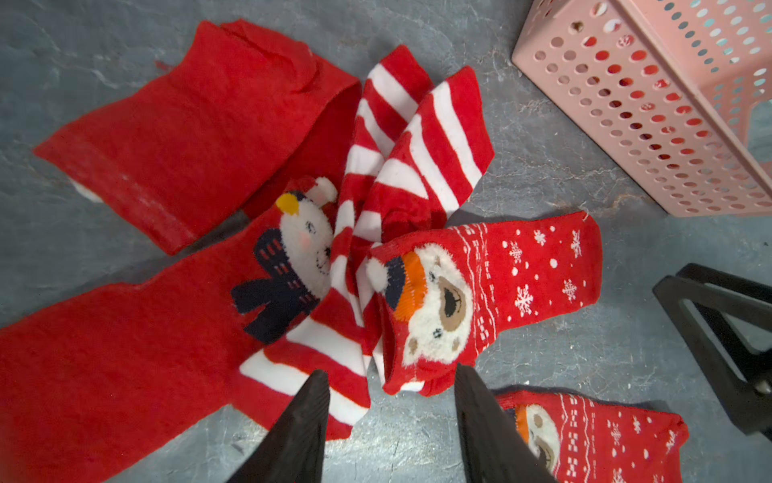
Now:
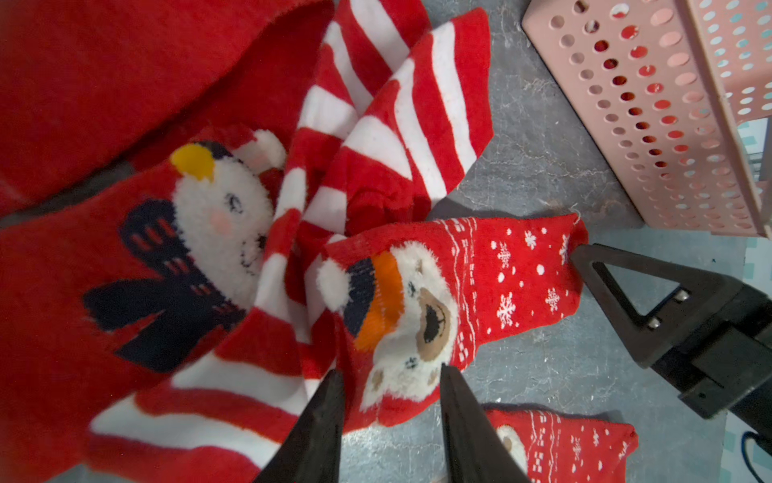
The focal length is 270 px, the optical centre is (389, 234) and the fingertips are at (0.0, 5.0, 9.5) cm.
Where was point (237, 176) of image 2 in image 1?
[311, 210]
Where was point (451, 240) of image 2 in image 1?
[463, 241]
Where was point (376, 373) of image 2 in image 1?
[412, 340]
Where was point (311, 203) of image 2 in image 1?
[357, 223]
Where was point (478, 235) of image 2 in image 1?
[489, 237]
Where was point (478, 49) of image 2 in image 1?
[470, 95]
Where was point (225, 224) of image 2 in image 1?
[307, 241]
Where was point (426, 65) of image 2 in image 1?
[430, 114]
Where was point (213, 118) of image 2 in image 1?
[290, 174]
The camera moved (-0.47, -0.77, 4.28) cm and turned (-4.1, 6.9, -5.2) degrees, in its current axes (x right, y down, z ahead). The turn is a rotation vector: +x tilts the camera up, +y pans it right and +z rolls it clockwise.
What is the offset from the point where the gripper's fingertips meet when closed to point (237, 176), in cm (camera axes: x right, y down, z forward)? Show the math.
Match in image 1: (311, 210)
Lens distortion: small
Without the rotation = (311, 210) rotated by (4.1, -6.9, 5.2) degrees = (277, 180)
Parallax in x = 277 - 237 = 40 px
Pixels from centre = 277 - 389 = -112 px
Depth = (focal length * move right - pixels from centre * move ahead) / parallax = (270 * (-0.47) - (-112) * 4.28) / 40 = (-126.9 - (-479.36)) / 40 = 352.46 / 40 = 8.8 cm
Right of the camera = (x - centre x) * depth / focal length = (237 - 389) * 8.8 / 270 = -5.0 cm
Down from the camera = (y - centre y) * depth / focal length = (176 - 234) * 8.8 / 270 = -1.9 cm
Offset = (right, down, depth) - fingertips = (-5.0, -1.9, 8.8) - (0.0, 5.0, 9.5) = (-5.0, -6.9, -0.7) cm
Would closing now pinch that exact spot? no
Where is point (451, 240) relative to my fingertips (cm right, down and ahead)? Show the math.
Match in image 1: (463, 241)
Lens distortion: small
Without the rotation = (463, 241) rotated by (4.1, -6.9, 5.2) degrees = (429, 227)
Parallax in x = 429 - 451 = -22 px
Pixels from centre = 429 - 389 = 40 px
Depth = (focal length * move right - pixels from centre * move ahead) / parallax = (270 * (-0.47) - 40 * 4.28) / (-22) = (-126.9 - 171.2) / (-22) = -298.1 / (-22) = 13.6 cm
Right of the camera = (x - centre x) * depth / focal length = (451 - 389) * 13.6 / 270 = 3.1 cm
Down from the camera = (y - centre y) * depth / focal length = (240 - 234) * 13.6 / 270 = 0.3 cm
Offset = (right, down, depth) - fingertips = (3.1, 0.3, 13.6) - (0.0, 5.0, 9.5) = (3.1, -4.7, 4.1) cm
Would closing now pinch that exact spot? no
